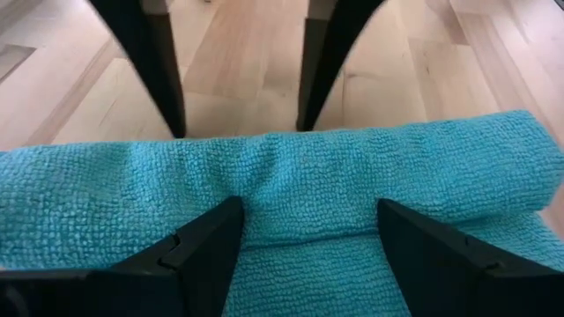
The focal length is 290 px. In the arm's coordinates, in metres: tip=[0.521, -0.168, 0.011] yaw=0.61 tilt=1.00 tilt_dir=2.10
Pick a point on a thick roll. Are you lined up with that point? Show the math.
Thick roll: at (370, 167)
Where the gripper would land if it went straight down: (310, 211)
Error right in the image: about 0.022 m
Error up in the image: about 0.014 m
Image right, in the arm's axes = (cos(yaw), sin(yaw)) = (cos(0.61), sin(0.61)) = (0.820, 0.573)
Image up, in the arm's axes = (-sin(yaw), cos(yaw)) = (-0.573, 0.820)
Move = error right * image right + error up * image up = 0.022 * (0.820, 0.573) + 0.014 * (-0.573, 0.820) = (0.010, 0.024) m
Target = tip + move = (0.521, -0.168) + (0.010, 0.024) = (0.531, -0.144) m
Distance to move = sqrt(0.010^2 + 0.024^2) = 0.026 m
Lined up (within 0.02 m)? 0.026 >= 0.02, so no
